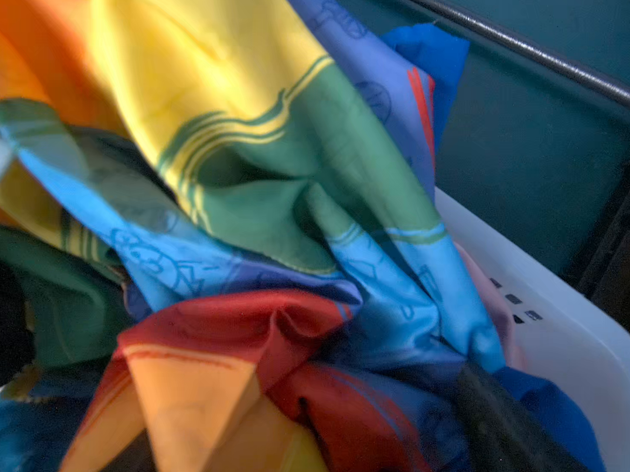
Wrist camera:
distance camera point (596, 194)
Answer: approximately 21.2 centimeters
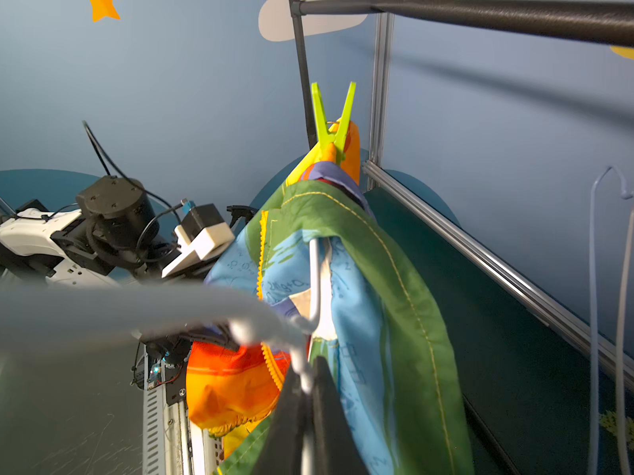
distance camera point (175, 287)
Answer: approximately 6.4 centimeters
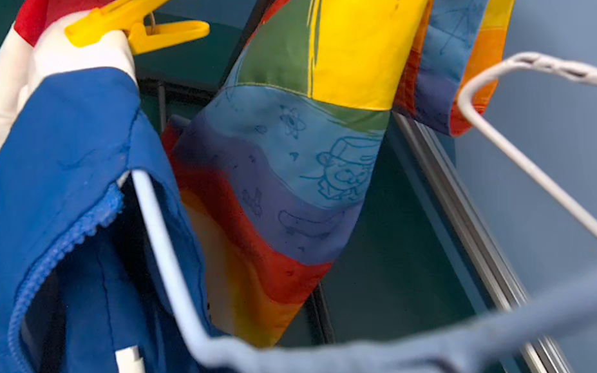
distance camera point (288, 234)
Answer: approximately 28.0 centimeters
